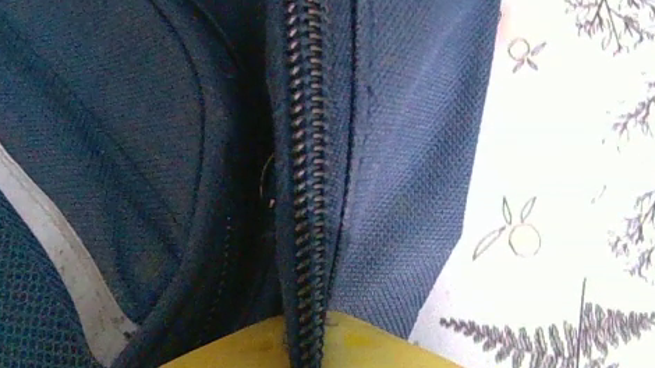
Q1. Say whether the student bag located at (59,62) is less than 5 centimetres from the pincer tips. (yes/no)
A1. no

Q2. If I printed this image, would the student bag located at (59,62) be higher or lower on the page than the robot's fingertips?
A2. higher

